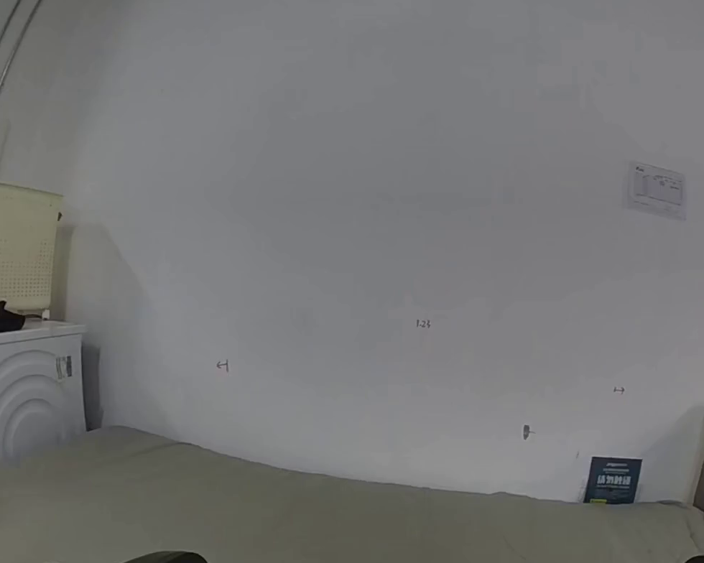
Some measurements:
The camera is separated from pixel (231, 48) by 145.0 cm.
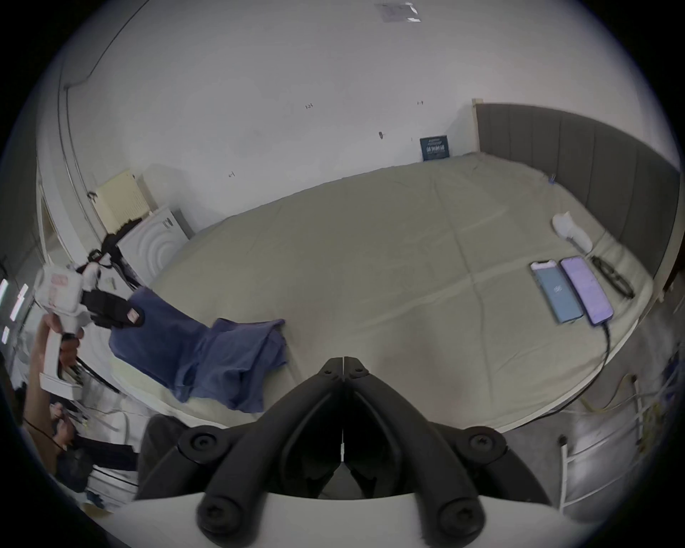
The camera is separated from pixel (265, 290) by 45.3 cm.
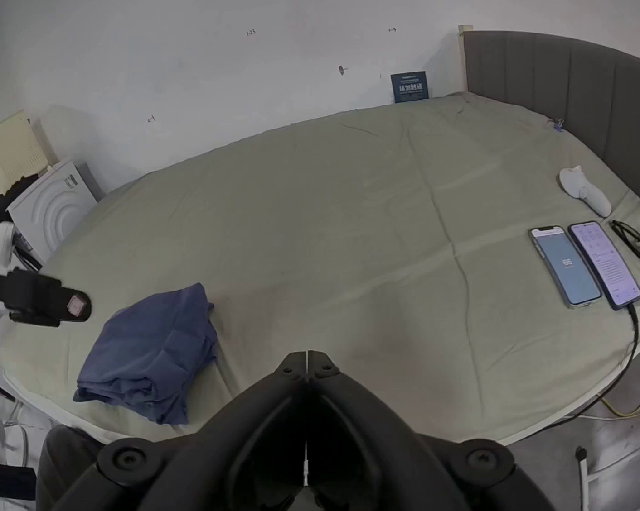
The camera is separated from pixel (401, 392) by 22.1 cm.
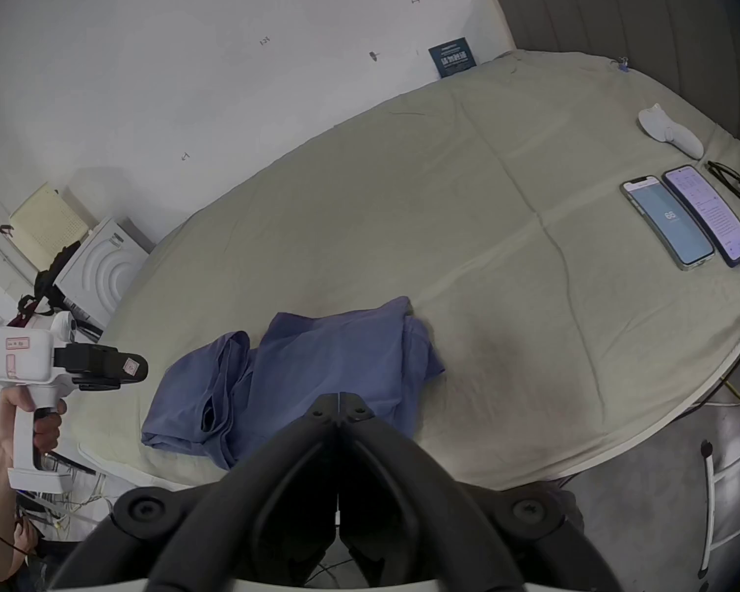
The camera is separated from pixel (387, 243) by 37.2 cm.
